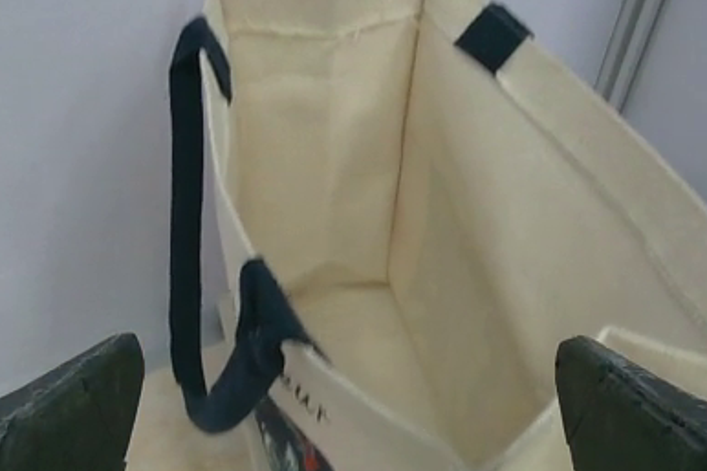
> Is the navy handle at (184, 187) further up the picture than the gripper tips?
yes
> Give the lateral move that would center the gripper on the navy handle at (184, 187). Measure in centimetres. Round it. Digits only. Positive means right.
-8
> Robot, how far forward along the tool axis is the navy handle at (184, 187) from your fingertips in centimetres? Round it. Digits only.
18
